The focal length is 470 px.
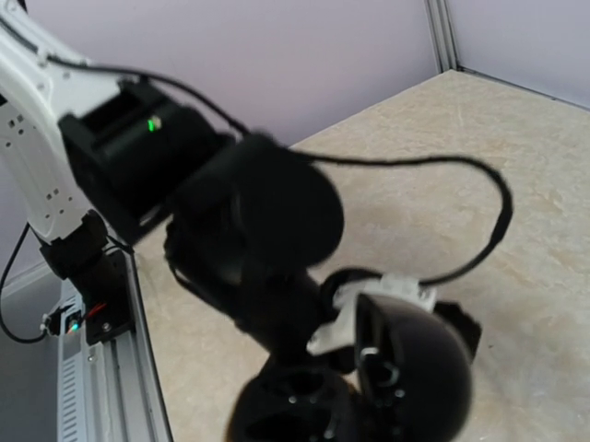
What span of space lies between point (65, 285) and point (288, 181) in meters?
0.64

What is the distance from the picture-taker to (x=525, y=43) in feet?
2.41

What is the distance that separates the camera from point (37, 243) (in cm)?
79.7

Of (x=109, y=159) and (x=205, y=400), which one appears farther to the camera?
(x=205, y=400)

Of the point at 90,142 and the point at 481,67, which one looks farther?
the point at 481,67

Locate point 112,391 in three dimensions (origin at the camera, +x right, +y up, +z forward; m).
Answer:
(-0.201, -0.193, 0.496)

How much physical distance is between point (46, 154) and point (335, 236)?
1.361 ft

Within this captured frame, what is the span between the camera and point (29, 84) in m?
0.27

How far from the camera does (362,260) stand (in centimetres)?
54.5

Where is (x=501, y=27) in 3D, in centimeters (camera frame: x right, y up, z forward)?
(38.1, 35.0, 76.8)

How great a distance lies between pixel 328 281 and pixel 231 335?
23.5cm

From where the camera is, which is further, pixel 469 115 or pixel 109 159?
pixel 469 115

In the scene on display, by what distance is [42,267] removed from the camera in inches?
31.11

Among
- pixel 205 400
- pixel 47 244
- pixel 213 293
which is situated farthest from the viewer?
pixel 47 244

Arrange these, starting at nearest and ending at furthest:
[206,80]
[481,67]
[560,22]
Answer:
1. [560,22]
2. [206,80]
3. [481,67]

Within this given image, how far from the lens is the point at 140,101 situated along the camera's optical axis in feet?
0.90

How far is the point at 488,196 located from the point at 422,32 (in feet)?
1.67

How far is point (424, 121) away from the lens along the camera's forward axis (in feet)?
2.52

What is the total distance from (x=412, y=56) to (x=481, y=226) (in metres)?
0.54

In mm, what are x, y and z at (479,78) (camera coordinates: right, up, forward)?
(360, 271, 837)

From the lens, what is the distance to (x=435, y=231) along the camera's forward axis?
54.1 cm

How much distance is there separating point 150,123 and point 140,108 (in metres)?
0.02

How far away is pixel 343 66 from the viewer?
88.2 centimetres
